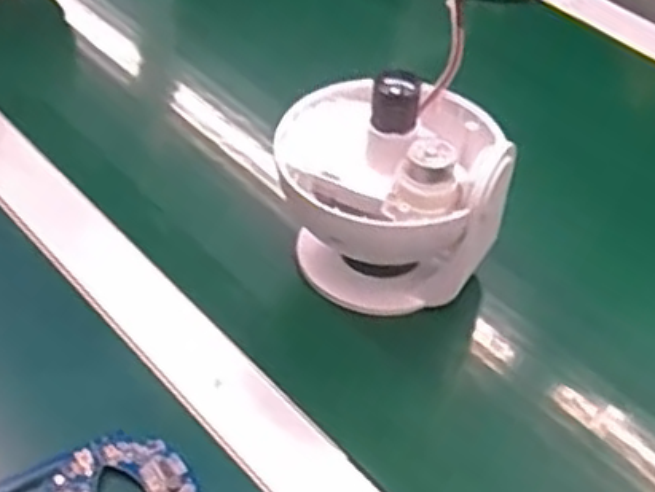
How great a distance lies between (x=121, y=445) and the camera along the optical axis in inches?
17.07

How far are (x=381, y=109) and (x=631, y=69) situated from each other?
626mm

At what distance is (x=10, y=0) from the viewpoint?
807 mm

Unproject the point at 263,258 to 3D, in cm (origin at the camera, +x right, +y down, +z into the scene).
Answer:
(-3.9, 0.8, 58.7)

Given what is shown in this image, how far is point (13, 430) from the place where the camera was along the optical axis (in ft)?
1.484

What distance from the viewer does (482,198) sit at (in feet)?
1.537

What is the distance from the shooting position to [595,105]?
3.410 feet

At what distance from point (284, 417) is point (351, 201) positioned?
0.115 metres

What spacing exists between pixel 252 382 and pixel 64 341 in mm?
98

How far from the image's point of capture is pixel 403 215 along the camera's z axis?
46.7cm

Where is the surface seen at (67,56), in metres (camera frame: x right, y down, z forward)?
(-0.209, -0.151, 0.776)

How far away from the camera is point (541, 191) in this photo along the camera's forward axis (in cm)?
107.9

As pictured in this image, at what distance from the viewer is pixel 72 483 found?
1.367 ft

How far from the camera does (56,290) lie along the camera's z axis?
1.657ft

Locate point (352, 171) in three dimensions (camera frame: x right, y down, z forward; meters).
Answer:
(0.013, -0.038, 0.501)
